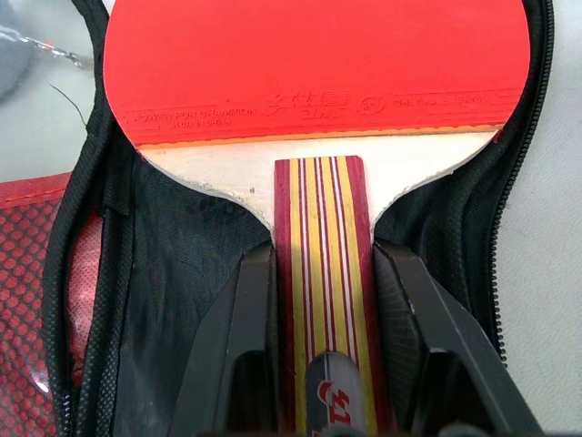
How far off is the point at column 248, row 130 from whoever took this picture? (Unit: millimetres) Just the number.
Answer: 107
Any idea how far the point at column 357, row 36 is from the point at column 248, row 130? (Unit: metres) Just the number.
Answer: 0.044
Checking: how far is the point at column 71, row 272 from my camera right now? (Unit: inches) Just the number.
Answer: 4.6
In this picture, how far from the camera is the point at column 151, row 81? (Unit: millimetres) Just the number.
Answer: 110
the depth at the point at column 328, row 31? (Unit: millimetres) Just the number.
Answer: 110
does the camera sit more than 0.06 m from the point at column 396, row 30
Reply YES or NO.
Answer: YES
